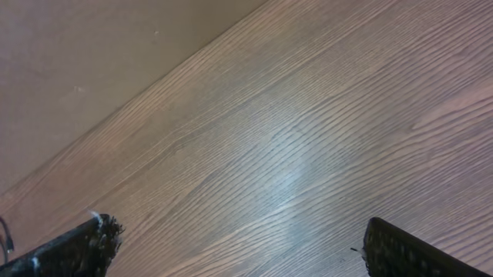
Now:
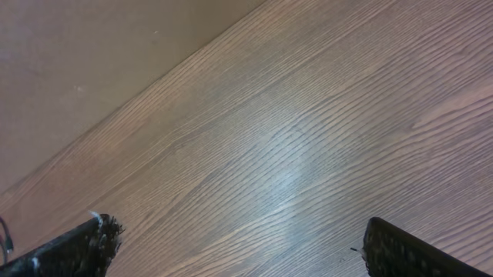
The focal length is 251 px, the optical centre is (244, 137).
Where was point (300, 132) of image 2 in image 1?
[301, 133]
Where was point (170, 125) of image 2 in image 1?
[171, 125]
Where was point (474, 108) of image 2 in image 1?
[474, 108]
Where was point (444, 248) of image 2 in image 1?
[444, 249]
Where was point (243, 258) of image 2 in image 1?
[243, 258]
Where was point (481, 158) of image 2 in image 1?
[481, 158]
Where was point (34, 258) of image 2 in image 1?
on the gripper
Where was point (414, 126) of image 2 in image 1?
[414, 127]
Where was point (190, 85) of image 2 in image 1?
[191, 86]
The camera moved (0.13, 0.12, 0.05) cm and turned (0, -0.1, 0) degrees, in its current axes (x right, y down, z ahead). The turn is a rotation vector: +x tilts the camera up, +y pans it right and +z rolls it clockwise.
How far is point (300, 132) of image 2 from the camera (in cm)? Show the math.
In image 1: (301, 133)
Lens distortion: small
Corrected for the turn = (301, 133) rotated by (0, 0.1, 0) degrees = (301, 133)
Shift in x = 301 - 300 = 1 px, too small to triangulate
Estimated depth ≈ 47.1 cm
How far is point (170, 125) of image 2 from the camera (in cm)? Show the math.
In image 1: (171, 125)
Lens distortion: small
Corrected for the turn = (171, 125) rotated by (0, 0.1, 0) degrees = (171, 125)
Shift in x = 171 - 170 = 1 px, too small to triangulate
Estimated depth ≈ 54.8 cm
